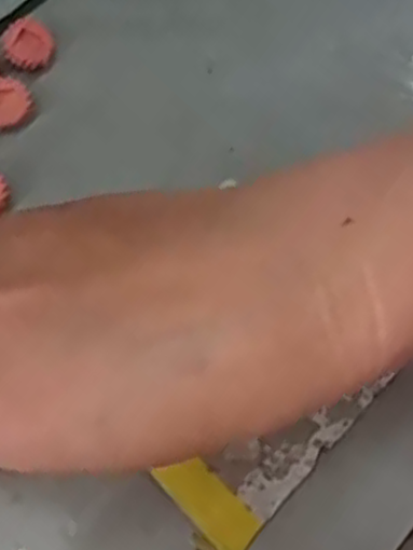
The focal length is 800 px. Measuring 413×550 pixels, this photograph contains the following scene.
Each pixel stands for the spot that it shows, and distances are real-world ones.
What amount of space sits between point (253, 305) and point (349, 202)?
0.033 metres

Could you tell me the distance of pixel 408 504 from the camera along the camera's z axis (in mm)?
265

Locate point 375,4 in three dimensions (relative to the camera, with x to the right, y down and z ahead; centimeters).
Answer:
(7.1, -11.4, 32.9)

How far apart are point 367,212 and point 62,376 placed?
0.256 ft

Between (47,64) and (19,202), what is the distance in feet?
0.190

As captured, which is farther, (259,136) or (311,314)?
(259,136)

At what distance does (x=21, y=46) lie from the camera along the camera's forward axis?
30.5cm

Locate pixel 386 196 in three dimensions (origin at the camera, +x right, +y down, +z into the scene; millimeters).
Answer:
(41, -18, 181)

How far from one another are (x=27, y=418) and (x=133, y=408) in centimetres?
2.5

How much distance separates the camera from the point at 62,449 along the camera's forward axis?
0.606 ft

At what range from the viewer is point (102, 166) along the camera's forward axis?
305 mm

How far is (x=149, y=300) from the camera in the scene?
0.591ft

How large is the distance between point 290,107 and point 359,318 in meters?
0.155

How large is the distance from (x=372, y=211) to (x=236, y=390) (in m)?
0.050

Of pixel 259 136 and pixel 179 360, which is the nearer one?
pixel 179 360

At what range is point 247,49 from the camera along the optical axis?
322 mm

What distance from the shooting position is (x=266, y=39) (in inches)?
12.76

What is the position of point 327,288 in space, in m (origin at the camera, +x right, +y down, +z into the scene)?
(0.026, 0.003, 0.176)

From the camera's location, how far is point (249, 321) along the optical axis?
0.176 meters

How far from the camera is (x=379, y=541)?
0.260 meters
